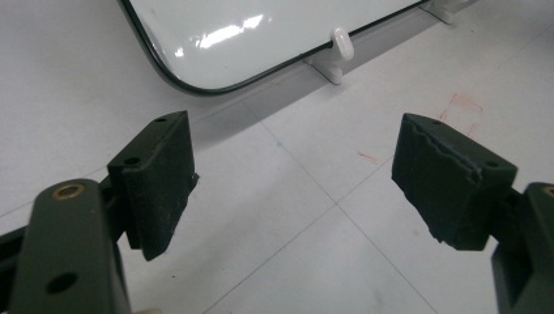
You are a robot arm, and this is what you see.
Measured from the camera, the spot at column 392, row 287 is 14.2 cm away.
The straight-line distance between the spot at column 288, row 73 and the spot at column 392, row 287 is 15.6 cm.
By my estimate, the spot at column 101, row 122 is 16.8 cm from the camera.
